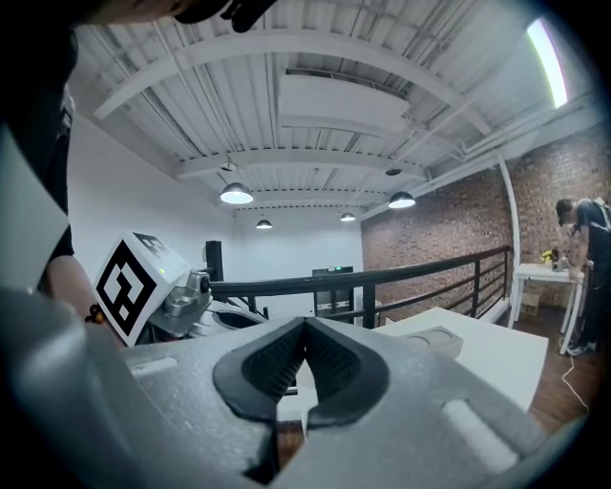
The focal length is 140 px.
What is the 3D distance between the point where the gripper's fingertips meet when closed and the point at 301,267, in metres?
5.448

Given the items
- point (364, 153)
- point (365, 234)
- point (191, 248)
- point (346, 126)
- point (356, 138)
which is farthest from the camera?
point (365, 234)

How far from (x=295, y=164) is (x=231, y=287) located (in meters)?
2.351

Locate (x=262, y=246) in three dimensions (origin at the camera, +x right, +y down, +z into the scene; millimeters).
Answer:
(-1689, -30, 5343)

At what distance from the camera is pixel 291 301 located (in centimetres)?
518.9

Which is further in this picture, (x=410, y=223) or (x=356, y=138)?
(x=410, y=223)

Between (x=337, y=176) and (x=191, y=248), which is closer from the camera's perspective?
(x=191, y=248)

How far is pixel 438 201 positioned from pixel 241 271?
6.404 metres

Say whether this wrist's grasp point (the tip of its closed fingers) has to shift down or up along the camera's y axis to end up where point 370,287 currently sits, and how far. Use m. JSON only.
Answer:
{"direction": "down", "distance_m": 0.168}

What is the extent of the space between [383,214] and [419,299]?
176.99 inches

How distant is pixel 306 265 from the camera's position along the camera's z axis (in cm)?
553.5

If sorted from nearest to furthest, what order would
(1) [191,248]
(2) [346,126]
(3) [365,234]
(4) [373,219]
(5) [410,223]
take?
(2) [346,126]
(1) [191,248]
(5) [410,223]
(4) [373,219]
(3) [365,234]

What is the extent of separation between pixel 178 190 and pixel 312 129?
2.692 m

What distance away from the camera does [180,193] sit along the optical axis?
88.00 inches

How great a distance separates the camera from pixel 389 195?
14.090ft

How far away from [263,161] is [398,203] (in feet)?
8.338

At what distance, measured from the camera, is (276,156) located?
2.225m

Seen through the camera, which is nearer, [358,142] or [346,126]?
[346,126]

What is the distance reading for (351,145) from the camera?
2.186 meters

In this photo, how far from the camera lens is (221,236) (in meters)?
4.143

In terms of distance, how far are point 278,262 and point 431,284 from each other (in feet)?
15.898

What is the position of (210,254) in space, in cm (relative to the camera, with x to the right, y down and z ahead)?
(-117.6, 8.3, 157.9)

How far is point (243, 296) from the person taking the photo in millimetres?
662

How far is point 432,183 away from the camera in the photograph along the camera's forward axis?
2480 mm

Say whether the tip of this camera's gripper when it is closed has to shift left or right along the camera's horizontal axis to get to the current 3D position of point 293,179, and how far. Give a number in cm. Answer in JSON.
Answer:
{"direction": "left", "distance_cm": 31.8}

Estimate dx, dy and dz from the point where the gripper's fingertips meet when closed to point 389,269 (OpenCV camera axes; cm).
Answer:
(48.0, 7.4, 65.2)

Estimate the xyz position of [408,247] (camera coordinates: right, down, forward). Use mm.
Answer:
(2847, 3, 3566)
